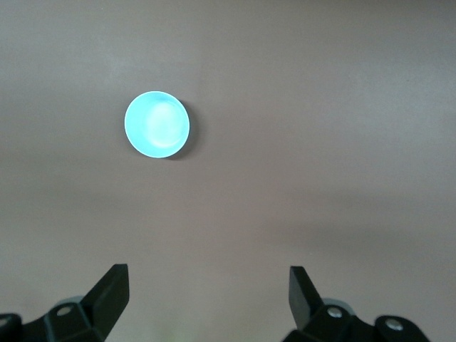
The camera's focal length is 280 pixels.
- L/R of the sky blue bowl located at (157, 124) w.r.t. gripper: left
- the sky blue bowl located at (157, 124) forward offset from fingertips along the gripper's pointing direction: 38.7 cm
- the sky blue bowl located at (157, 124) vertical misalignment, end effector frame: 10.9 cm up
